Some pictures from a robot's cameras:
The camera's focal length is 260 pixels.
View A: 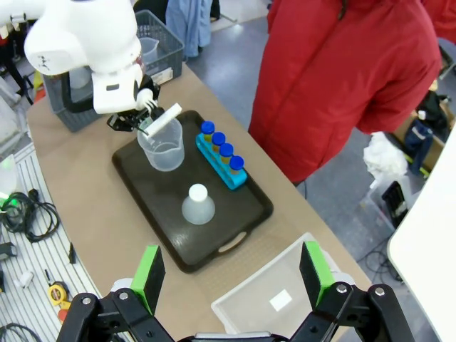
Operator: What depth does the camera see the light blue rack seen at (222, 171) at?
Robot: 67.0 centimeters
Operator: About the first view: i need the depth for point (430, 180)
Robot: 79.2 centimeters
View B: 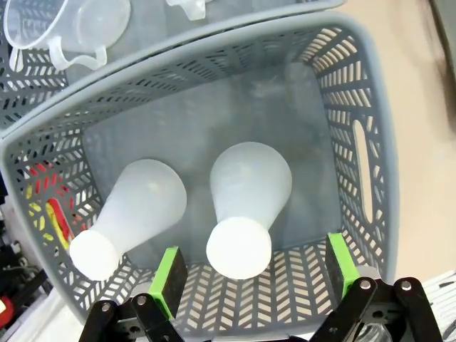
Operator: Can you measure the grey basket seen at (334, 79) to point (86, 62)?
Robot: 22.8 centimeters
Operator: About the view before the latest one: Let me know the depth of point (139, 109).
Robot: 40.4 centimeters
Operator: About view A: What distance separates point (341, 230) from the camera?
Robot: 162.3 centimeters
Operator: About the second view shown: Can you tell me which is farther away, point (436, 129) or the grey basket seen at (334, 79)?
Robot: Point (436, 129)
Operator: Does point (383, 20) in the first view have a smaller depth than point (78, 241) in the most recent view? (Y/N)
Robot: N
